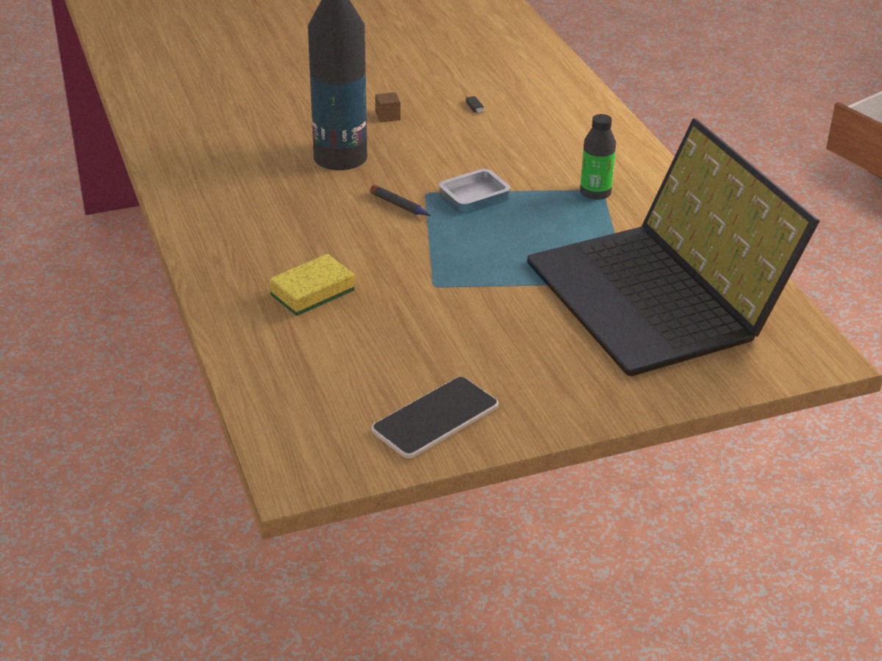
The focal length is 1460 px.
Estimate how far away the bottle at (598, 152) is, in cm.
237.0
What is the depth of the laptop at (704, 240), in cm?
200.2
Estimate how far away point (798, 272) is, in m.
3.31
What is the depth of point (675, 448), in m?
2.83
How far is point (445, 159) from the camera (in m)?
2.40
